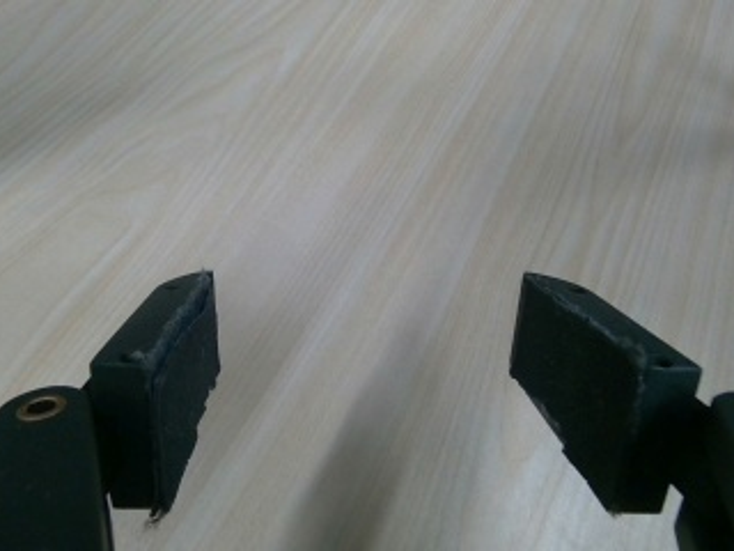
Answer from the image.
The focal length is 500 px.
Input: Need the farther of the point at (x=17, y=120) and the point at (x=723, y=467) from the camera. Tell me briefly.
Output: The point at (x=17, y=120), by depth.
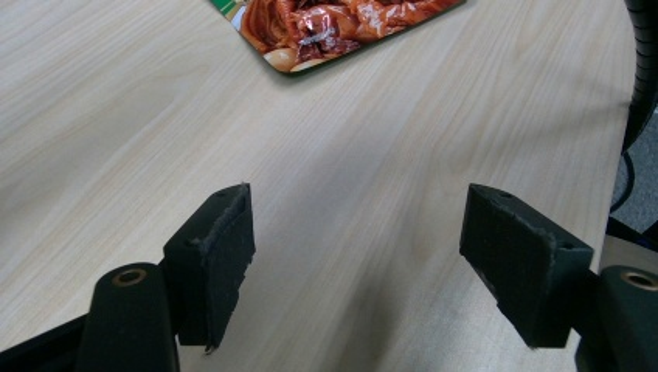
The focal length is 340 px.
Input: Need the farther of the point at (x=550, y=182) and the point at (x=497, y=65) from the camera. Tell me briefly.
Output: The point at (x=497, y=65), by depth.
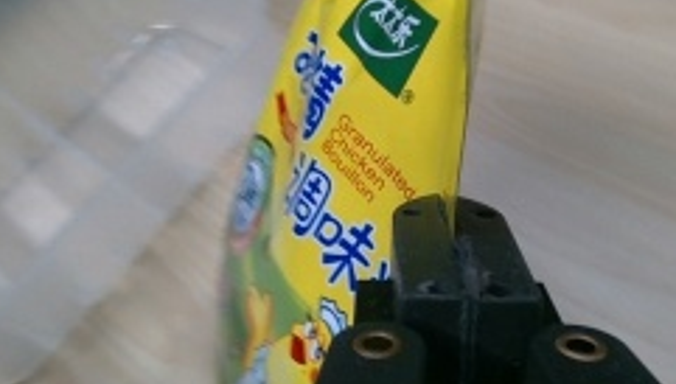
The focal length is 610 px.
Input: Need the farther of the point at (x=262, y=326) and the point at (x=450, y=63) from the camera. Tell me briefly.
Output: The point at (x=262, y=326), by depth.
